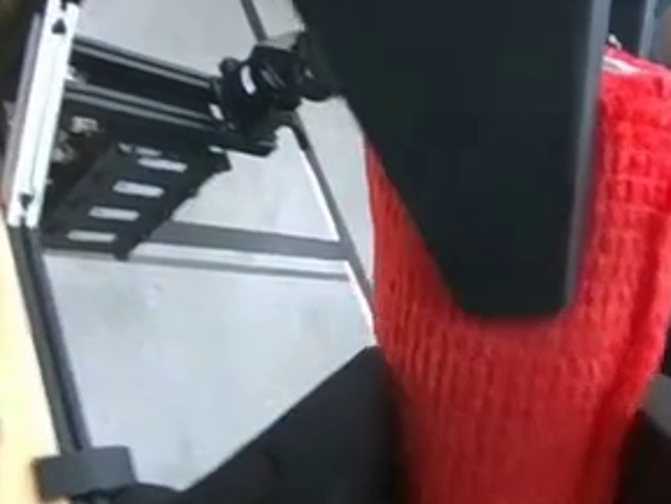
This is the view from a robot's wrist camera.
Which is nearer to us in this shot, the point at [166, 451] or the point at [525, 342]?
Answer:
The point at [525, 342] is closest.
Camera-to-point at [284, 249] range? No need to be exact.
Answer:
215 centimetres, roughly.
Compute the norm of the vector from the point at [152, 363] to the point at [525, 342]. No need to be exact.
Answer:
Around 163 centimetres, point to point.
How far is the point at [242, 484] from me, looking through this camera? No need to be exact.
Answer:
It's about 7 centimetres away.
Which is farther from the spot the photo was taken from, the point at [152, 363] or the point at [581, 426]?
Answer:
The point at [152, 363] sits farther back.
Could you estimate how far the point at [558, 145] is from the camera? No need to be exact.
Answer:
That's 7 centimetres.
